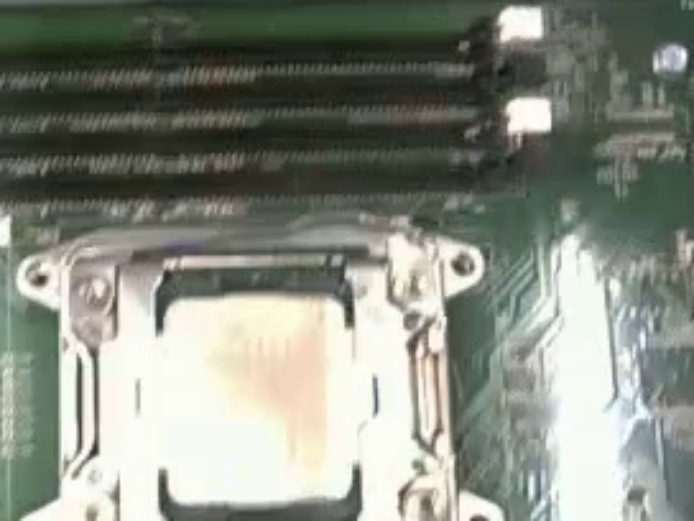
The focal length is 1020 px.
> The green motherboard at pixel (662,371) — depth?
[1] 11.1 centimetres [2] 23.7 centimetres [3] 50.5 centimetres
2
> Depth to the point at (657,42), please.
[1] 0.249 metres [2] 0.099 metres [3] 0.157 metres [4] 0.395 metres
1
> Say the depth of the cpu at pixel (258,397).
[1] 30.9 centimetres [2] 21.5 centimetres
2
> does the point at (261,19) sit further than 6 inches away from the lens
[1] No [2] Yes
2
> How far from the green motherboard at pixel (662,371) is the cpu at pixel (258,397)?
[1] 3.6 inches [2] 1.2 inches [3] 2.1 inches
1
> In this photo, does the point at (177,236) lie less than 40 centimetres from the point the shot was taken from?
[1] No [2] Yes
2
